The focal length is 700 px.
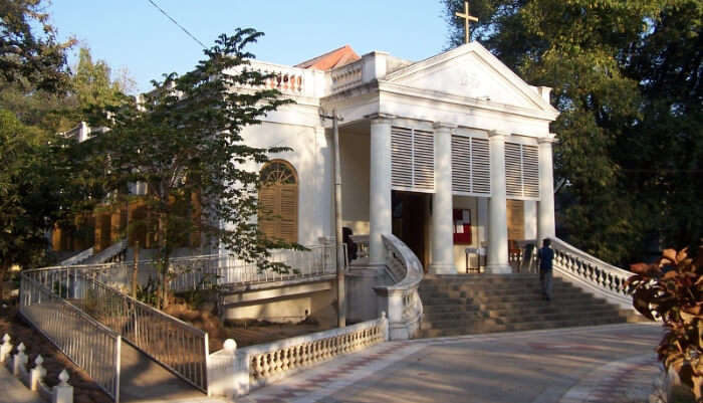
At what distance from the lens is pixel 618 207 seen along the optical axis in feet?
71.0

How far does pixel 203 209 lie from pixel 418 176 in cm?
585

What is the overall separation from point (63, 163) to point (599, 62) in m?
17.5

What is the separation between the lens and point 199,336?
900cm

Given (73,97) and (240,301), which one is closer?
(240,301)

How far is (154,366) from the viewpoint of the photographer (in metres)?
10.0

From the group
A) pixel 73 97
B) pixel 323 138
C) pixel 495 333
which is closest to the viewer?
pixel 495 333

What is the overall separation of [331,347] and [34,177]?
662 centimetres

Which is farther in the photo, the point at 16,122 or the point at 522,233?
the point at 522,233

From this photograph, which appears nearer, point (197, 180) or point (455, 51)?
point (197, 180)

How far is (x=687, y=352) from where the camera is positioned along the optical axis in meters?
6.27

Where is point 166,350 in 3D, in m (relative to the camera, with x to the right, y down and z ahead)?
(-2.56, 2.06, 9.75)

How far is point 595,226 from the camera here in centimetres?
2183

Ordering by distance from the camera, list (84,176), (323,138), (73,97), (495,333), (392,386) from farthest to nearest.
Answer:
(73,97)
(323,138)
(495,333)
(84,176)
(392,386)

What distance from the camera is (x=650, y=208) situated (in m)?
23.2

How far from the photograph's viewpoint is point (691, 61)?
25031 mm

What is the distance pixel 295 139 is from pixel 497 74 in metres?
5.92

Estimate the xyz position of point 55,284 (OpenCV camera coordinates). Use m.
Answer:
(-5.46, 1.54, 13.01)

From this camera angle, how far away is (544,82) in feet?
74.1

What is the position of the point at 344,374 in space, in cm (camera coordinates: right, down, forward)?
(-9, 250, 1019)

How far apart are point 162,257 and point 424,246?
958 cm

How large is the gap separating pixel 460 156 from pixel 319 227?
410cm

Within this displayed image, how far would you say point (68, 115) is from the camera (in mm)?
12523
